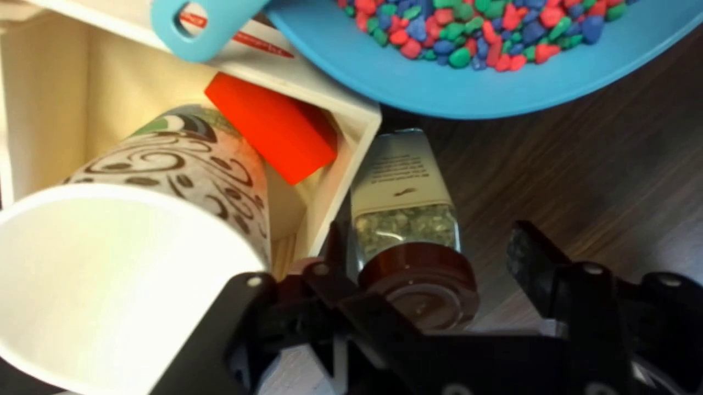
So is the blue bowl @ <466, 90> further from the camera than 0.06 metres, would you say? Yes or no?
Yes.
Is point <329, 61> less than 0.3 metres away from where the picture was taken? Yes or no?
Yes.
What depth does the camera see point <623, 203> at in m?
About 0.253 metres.
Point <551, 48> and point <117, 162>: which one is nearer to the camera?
The closer one is point <117, 162>.
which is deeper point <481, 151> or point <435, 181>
Point <481, 151>, by depth.
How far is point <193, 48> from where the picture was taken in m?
Approximately 0.121 metres.
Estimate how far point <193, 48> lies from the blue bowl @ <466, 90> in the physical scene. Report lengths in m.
Around 0.094 metres.
